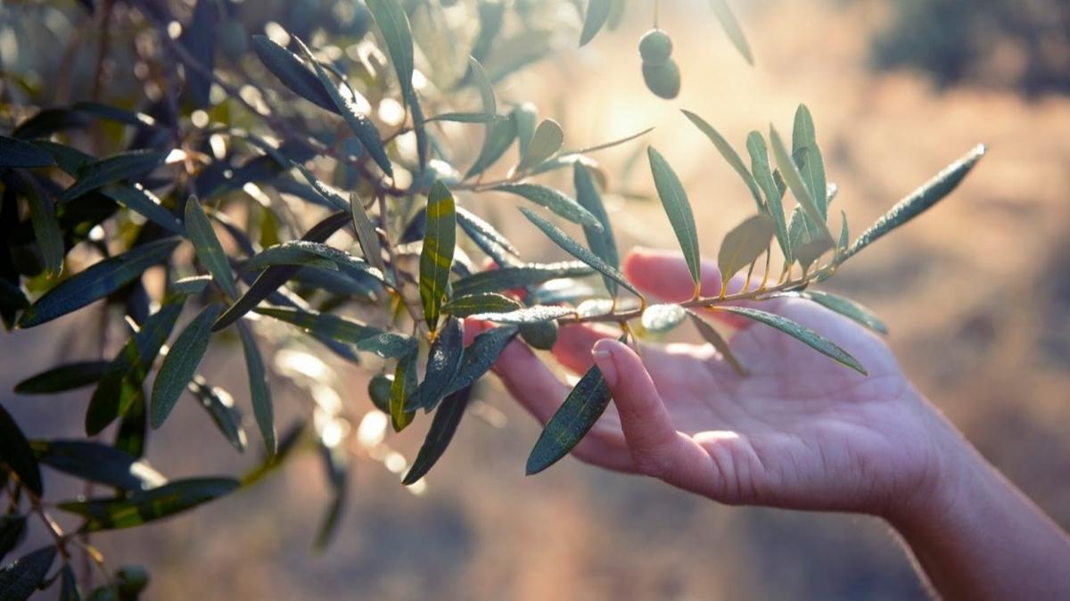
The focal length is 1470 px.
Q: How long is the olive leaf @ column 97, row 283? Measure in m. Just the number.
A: 0.060
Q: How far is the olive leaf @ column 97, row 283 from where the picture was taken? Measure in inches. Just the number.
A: 19.3
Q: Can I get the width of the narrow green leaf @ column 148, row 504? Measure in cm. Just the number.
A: 1.1
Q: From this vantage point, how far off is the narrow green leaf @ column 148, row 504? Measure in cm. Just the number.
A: 54.2
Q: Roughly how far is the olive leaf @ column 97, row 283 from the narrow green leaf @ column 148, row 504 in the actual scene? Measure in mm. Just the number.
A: 96
